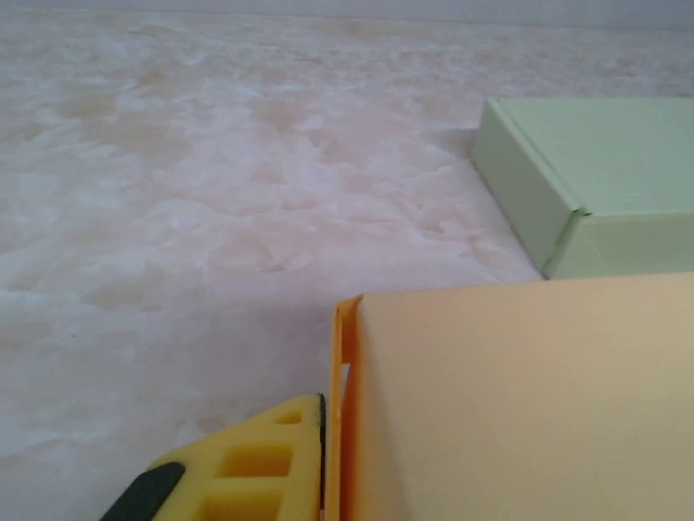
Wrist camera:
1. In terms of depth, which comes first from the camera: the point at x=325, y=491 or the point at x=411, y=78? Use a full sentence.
Weighing the point at x=325, y=491 against the point at x=411, y=78 for camera distance, the nearer is the point at x=325, y=491.
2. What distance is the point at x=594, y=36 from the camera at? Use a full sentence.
In camera coordinates, the point at x=594, y=36 has a depth of 45.5 cm.
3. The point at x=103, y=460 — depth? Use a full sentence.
The estimated depth of the point at x=103, y=460 from the camera is 13.8 cm.
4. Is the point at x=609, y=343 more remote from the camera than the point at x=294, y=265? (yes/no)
no
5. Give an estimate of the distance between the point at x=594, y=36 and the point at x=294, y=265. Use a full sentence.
In the real scene, the point at x=594, y=36 and the point at x=294, y=265 are separated by 46.1 cm, point to point.
